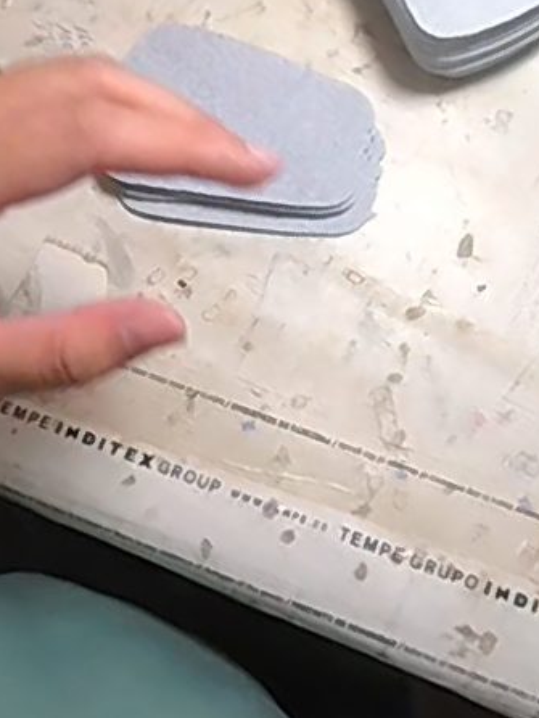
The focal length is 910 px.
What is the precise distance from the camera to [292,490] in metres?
0.35

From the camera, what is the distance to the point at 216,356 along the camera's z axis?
1.170ft

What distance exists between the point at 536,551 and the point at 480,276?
10.5cm

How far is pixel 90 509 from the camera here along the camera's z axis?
35.1 centimetres

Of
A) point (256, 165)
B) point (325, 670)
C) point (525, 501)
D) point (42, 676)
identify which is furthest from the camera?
point (325, 670)

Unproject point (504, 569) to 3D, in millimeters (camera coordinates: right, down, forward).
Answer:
(85, 75, 344)

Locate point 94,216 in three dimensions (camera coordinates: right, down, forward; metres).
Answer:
(-0.070, -0.057, 0.361)

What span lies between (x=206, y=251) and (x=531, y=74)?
0.15m

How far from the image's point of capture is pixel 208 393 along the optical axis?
35.5 cm

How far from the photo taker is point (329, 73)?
14.67 inches

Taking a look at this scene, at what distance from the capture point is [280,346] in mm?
357

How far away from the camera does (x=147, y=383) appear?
355 mm

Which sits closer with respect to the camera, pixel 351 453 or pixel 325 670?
pixel 351 453

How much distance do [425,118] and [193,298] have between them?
12.1 cm

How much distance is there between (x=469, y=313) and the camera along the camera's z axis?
0.36 metres

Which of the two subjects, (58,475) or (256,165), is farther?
(58,475)

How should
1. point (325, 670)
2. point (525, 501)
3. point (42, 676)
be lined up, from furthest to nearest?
1. point (325, 670)
2. point (525, 501)
3. point (42, 676)

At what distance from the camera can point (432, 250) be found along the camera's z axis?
0.36 m

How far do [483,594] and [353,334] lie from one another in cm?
10.6

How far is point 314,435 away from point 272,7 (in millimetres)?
180

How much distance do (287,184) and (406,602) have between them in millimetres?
163

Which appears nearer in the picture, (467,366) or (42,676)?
(42,676)

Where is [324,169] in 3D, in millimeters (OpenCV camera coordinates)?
(22, -75, 357)
